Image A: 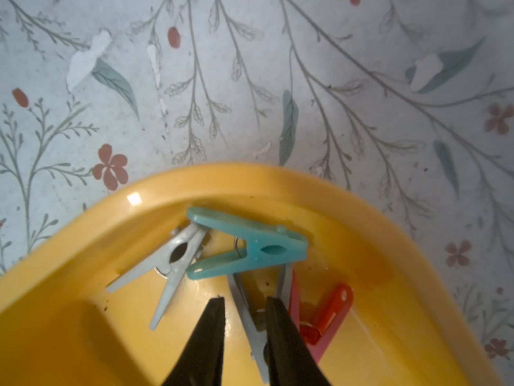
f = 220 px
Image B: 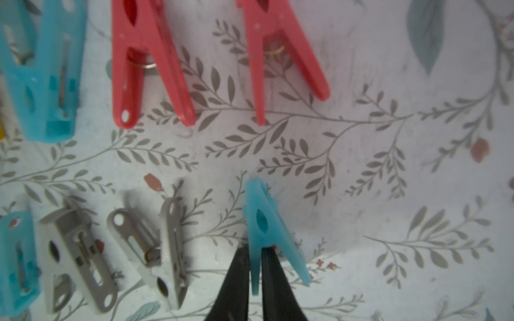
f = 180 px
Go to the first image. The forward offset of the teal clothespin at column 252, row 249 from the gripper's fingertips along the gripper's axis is 1.2 centimeters.
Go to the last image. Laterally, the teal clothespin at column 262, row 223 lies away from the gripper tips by 0.3 centimeters right.
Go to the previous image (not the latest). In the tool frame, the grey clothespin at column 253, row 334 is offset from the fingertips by 0.4 centimeters right, 1.4 centimeters down and 0.1 centimeters back.
